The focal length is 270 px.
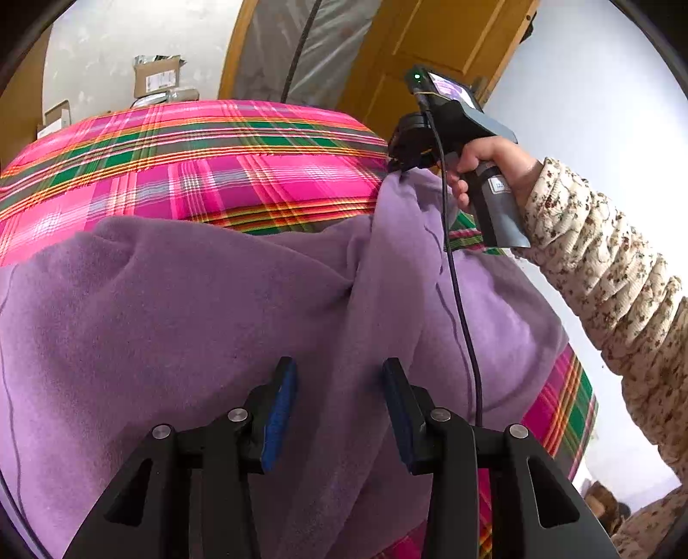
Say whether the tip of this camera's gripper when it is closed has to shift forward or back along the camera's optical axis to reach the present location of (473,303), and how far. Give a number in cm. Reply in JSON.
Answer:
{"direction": "forward", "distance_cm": 7.4}

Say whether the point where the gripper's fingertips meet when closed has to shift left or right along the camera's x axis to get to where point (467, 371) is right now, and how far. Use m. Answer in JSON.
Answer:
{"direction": "right", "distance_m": 0.083}

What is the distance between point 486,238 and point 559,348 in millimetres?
164

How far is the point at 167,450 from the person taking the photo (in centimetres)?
5.4

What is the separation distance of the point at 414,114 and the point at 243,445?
0.272 meters

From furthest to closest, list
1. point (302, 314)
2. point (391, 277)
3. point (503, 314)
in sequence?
point (503, 314) > point (391, 277) > point (302, 314)

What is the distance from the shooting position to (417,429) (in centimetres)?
7.2

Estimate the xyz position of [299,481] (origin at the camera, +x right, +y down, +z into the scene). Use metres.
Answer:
(-0.019, 0.080, 0.093)

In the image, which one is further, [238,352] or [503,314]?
[503,314]

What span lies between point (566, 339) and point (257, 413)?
1.132 feet

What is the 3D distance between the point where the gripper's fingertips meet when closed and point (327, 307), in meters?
0.034

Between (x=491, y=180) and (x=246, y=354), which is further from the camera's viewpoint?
(x=491, y=180)

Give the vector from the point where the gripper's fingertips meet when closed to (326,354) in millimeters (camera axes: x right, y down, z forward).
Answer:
(-8, -4, 3)

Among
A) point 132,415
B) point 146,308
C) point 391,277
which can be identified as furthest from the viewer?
point 391,277

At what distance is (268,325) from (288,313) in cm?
1.3

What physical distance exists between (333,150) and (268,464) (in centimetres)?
37.5

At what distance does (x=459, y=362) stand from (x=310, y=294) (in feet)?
0.346

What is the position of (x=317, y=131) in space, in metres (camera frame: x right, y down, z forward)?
(-0.042, -0.273, 0.381)

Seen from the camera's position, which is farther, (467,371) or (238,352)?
(467,371)

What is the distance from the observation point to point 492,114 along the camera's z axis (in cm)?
76.3

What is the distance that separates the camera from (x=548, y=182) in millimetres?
149

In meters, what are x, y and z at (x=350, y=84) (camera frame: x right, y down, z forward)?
(0.051, -1.362, 1.315)

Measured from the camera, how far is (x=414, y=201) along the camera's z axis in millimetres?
270

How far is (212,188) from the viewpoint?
0.665 feet

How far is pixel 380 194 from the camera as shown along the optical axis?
9.92 inches

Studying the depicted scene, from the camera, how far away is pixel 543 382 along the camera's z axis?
17.4cm

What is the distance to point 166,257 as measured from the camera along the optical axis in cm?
11.6
